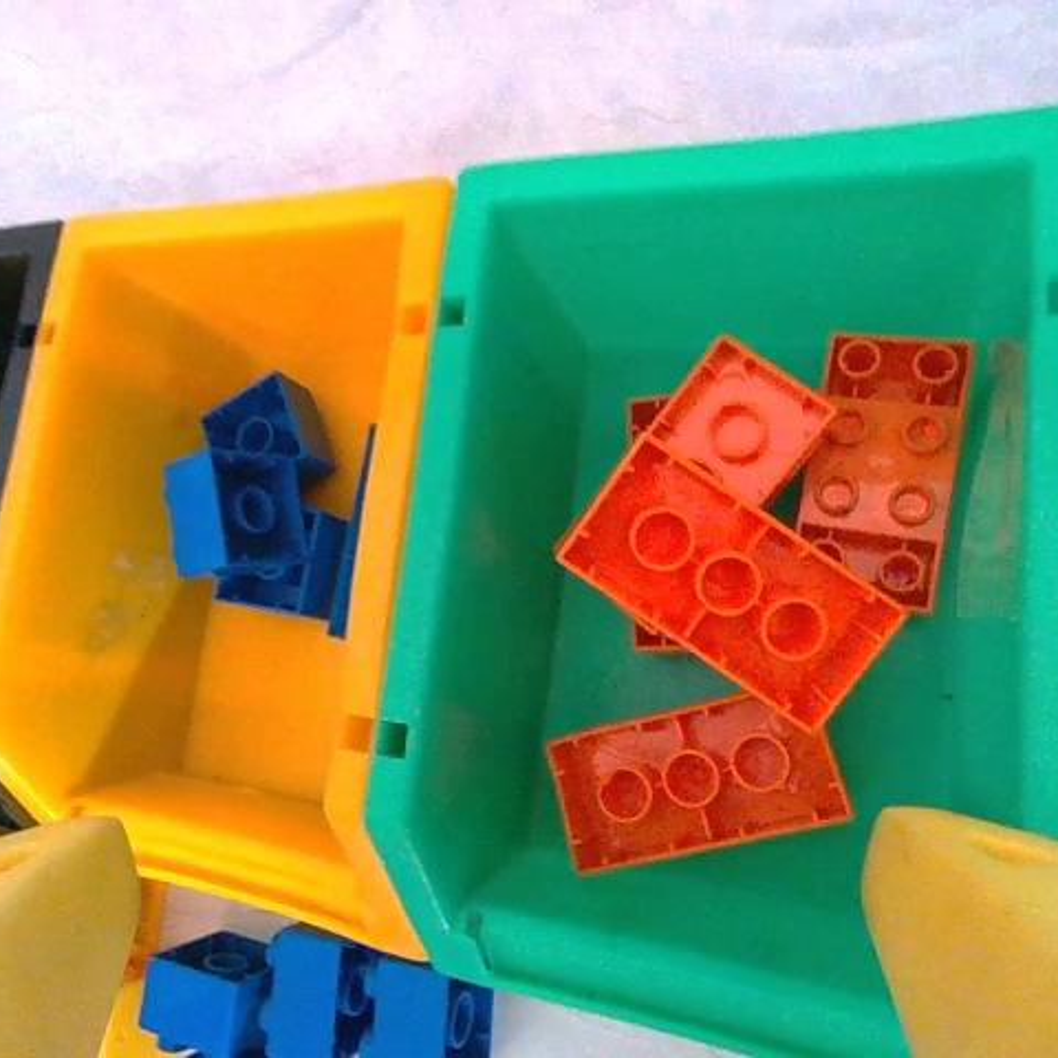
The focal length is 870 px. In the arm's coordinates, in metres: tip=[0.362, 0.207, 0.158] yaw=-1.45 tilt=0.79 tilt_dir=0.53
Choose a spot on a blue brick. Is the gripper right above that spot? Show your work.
Blue brick: pixel (208, 986)
Going straight down, the gripper lands at: (686, 801)
Offset right in the picture ≈ -0.130 m
Offset up in the picture ≈ -0.049 m
Picture right, in the arm's axes = (cos(yaw), sin(yaw)) = (cos(-1.45), sin(-1.45)) = (0.121, -0.993)
Picture up, in the arm's axes = (-sin(yaw), cos(yaw)) = (0.993, 0.121)
Move = offset right × picture right + offset up × picture up = -0.130 × (0.121, -0.993) + (-0.049) × (0.993, 0.121) = (-0.064, 0.123) m
Target = tip + move = (0.362, 0.207) + (-0.064, 0.123) = (0.298, 0.330) m
Distance to move = √((-0.064)² + 0.123²) = 0.139 m
Lined up (within 0.02 m)? 0.139 ≥ 0.02, so no
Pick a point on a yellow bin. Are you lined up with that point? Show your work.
Yellow bin: pixel (148, 704)
Going straight down, the gripper lands at: (686, 801)
Offset right in the picture ≈ -0.162 m
Offset up in the picture ≈ 0.027 m
Picture right, in the arm's axes = (cos(yaw), sin(yaw)) = (cos(-1.45), sin(-1.45)) = (0.121, -0.993)
Picture up, in the arm's axes = (-sin(yaw), cos(yaw)) = (0.993, 0.121)
Move = offset right × picture right + offset up × picture up = -0.162 × (0.121, -0.993) + 0.027 × (0.993, 0.121) = (0.007, 0.164) m
Target = tip + move = (0.362, 0.207) + (0.007, 0.164) = (0.369, 0.371) m
Distance to move = √(0.007² + 0.164²) = 0.164 m
Lined up (within 0.02 m)? 0.164 ≥ 0.02, so no
